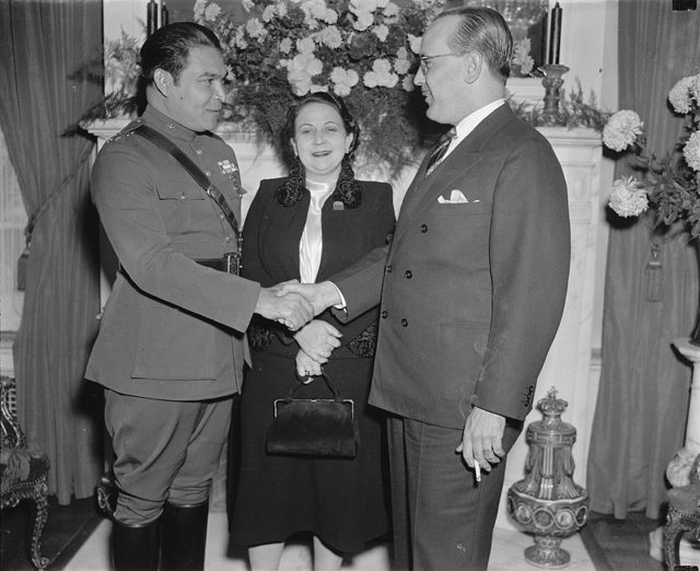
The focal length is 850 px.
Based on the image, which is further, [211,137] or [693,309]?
[693,309]

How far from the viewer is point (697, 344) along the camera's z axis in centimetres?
361

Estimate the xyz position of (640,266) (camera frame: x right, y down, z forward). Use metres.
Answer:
(1.35, -0.09, 3.93)

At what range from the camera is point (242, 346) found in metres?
2.82

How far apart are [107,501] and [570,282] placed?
2242 millimetres

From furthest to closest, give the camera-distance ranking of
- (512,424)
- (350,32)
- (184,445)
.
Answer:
(350,32) → (184,445) → (512,424)

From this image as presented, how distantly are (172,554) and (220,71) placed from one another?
162 cm

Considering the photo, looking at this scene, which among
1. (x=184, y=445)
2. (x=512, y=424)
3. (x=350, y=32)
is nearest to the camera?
(x=512, y=424)

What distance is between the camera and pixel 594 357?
4.21 m

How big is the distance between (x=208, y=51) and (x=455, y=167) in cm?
92

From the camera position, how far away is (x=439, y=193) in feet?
7.31

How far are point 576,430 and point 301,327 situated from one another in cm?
179

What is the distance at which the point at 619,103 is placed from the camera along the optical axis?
3.89m

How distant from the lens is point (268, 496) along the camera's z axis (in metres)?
3.01

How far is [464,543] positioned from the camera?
2.22m

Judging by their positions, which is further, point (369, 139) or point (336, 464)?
point (369, 139)

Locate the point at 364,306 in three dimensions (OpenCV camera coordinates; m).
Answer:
(0.05, 0.07, 2.84)

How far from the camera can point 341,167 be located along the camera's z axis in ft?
10.0

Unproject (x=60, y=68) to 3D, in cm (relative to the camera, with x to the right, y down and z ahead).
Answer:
(-136, -102, 397)

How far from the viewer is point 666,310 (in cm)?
388

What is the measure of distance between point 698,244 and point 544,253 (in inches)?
80.6

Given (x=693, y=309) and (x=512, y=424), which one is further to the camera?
(x=693, y=309)

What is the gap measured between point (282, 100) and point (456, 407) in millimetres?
1928
